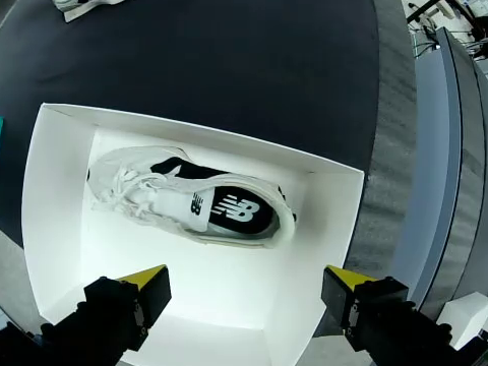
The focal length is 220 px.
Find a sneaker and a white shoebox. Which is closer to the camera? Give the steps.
Sneaker: pixel (153, 183), depth ≈ 22.5 cm
White shoebox: pixel (239, 320), depth ≈ 33.1 cm
Depths: 22.5 < 33.1
Answer: sneaker
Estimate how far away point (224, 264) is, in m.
0.323
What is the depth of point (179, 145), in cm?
30.8
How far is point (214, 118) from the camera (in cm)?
31.1
